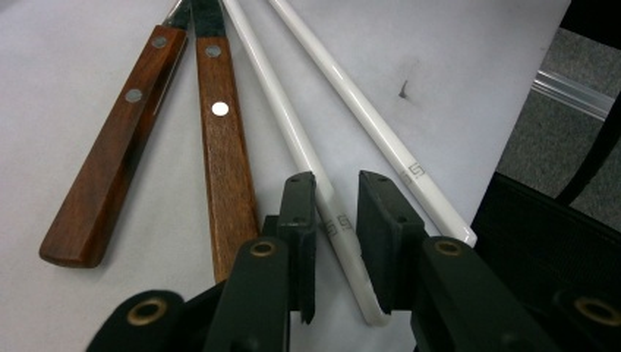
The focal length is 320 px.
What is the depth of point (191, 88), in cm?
13.1
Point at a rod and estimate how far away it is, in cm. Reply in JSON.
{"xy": [453, 228], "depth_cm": 10.7}
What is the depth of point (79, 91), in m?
0.130
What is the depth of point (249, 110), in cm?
12.9
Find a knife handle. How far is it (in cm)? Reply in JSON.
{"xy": [76, 239], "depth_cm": 9.8}
